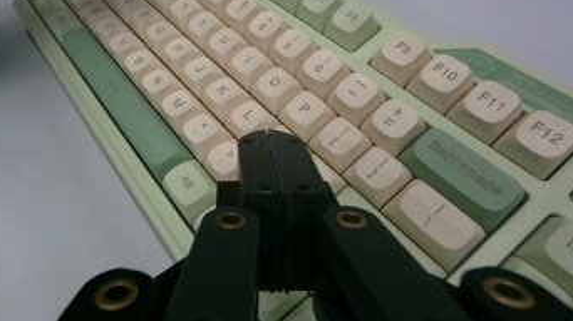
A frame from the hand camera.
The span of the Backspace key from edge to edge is 1.8 centimeters.
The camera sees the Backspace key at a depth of 12.2 centimeters.
